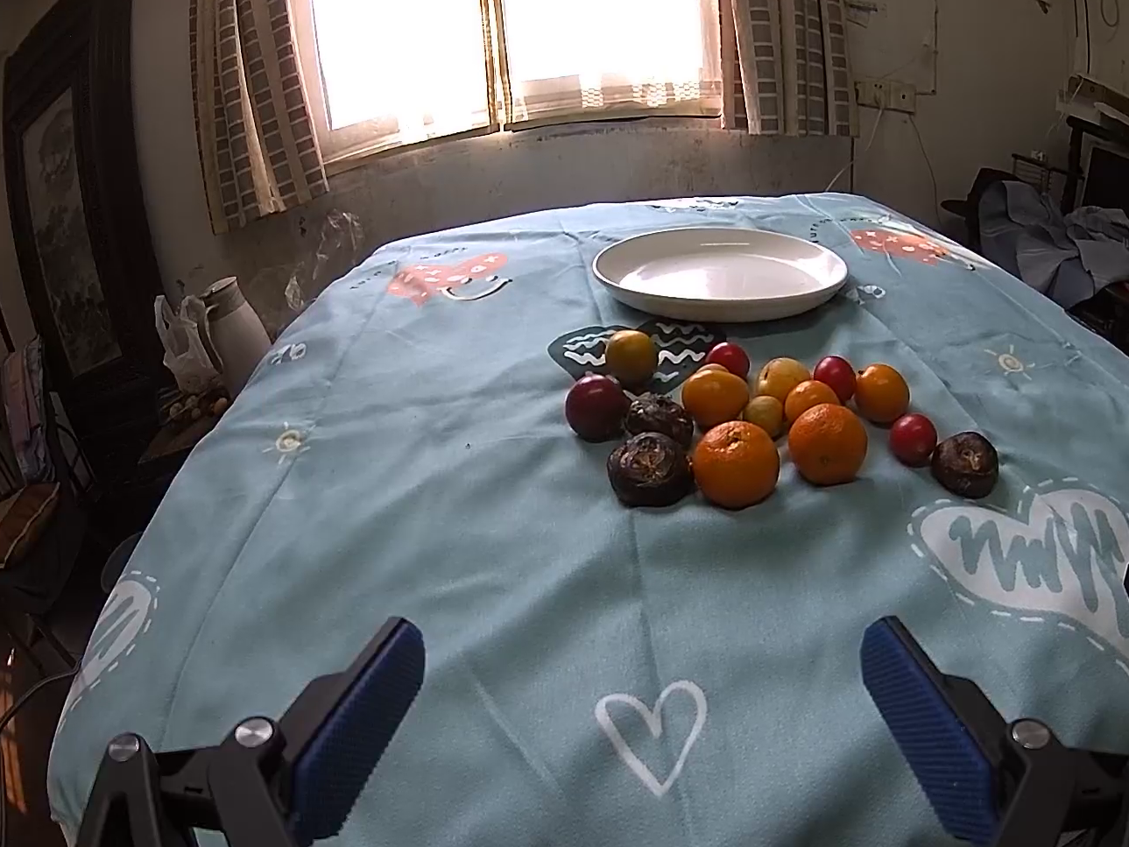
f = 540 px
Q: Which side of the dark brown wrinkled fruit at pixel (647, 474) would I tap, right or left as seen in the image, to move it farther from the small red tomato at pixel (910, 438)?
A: right
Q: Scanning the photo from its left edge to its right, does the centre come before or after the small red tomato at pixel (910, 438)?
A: before
